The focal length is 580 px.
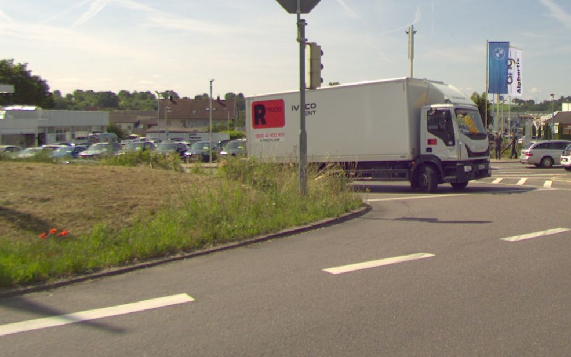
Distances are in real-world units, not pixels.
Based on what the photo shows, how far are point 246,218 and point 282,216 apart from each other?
2.88 feet

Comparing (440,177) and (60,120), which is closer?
(440,177)

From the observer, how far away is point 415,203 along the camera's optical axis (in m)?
13.6

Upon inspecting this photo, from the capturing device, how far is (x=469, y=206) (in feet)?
39.9

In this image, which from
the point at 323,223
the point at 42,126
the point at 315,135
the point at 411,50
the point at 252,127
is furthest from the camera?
the point at 42,126

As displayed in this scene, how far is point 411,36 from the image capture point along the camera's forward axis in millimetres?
53960

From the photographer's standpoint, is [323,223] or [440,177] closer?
[323,223]

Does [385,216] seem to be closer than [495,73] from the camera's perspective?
Yes

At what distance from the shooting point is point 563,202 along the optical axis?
12.2m

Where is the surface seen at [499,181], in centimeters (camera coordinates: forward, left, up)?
(2133, -825, -15)

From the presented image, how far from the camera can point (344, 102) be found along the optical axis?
19279 millimetres

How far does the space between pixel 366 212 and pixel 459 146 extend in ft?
21.7

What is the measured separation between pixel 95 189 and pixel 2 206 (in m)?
2.61

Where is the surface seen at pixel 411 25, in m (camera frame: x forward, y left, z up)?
(53.82, -12.18, 14.27)

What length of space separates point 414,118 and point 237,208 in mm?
9601

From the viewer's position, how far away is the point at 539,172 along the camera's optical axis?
25504 millimetres

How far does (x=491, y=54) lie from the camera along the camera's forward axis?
38167mm

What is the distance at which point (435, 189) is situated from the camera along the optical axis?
56.8ft

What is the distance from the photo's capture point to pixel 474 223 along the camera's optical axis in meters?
9.26

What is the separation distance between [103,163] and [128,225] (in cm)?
1006

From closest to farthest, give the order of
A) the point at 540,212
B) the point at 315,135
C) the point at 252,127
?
the point at 540,212 < the point at 315,135 < the point at 252,127

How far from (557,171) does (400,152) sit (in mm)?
12031

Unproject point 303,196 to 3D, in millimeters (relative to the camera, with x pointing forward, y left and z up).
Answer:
(11057, -374, -320)
